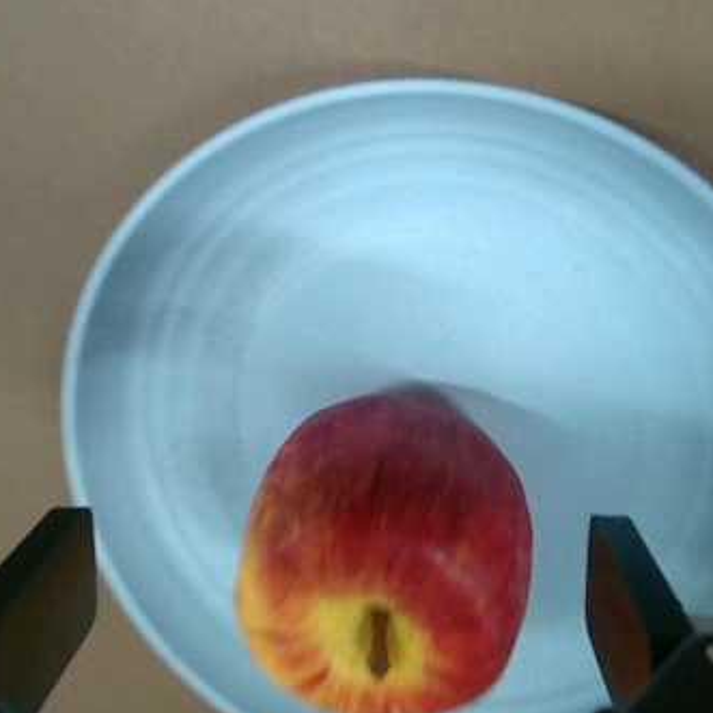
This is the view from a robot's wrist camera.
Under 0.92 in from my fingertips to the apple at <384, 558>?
yes
